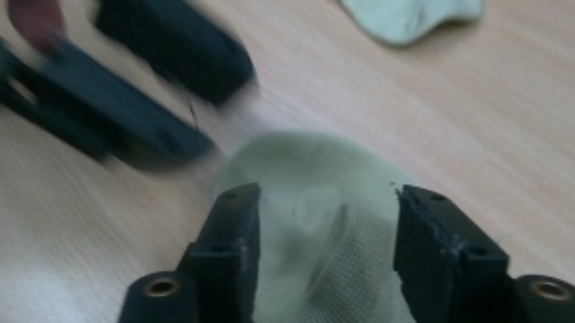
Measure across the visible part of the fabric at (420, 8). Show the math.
Physical size ~ 6.6 cm
Edge pixels: (347, 8), (481, 8)
Size in the image = 481 - 347 = 134 px
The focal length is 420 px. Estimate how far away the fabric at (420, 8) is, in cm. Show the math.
Distance = focal length * physical size / size in the image = 420 * 6.6 / 134 = 20.7 cm
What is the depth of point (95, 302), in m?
0.147
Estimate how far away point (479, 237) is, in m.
0.073
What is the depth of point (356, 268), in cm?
12.0
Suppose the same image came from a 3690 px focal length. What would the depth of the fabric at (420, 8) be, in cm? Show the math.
Distance = focal length * physical size / size in the image = 3690 * 6.6 / 134 = 181.7 cm
